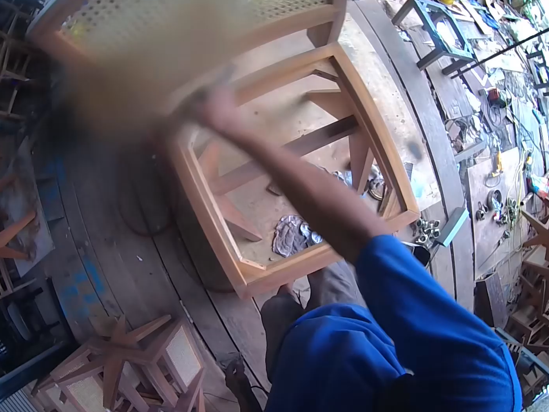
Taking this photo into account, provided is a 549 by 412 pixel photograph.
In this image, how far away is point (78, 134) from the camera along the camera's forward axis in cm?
139.2

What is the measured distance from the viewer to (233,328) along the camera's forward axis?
1.488 metres

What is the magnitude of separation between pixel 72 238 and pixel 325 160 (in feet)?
7.240

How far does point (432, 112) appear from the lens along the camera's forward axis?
50.91 inches

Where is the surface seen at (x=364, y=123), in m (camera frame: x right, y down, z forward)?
(0.206, -0.189, 0.504)

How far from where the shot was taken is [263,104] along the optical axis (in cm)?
95.9

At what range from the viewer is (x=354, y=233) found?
28.2cm

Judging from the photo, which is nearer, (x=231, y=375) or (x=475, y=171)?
(x=231, y=375)

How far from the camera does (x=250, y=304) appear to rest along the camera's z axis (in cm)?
144.1

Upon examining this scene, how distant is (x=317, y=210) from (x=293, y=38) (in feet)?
3.221

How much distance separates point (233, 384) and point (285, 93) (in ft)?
3.607

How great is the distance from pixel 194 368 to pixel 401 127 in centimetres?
197.0

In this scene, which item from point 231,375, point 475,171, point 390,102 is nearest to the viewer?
point 231,375

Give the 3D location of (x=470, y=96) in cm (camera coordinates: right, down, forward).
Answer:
(172.3, -96.6, 142.0)

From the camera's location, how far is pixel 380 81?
90.9 centimetres

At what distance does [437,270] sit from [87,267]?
282.7cm

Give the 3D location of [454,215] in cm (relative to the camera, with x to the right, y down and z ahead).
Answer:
(127.4, 6.5, 135.2)

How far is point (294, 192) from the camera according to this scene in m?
0.322

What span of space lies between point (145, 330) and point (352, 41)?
2215 millimetres

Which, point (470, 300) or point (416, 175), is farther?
point (470, 300)

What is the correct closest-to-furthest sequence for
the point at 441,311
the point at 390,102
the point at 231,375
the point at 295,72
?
the point at 441,311
the point at 295,72
the point at 231,375
the point at 390,102

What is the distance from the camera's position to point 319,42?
0.498 meters

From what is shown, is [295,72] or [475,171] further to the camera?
[475,171]
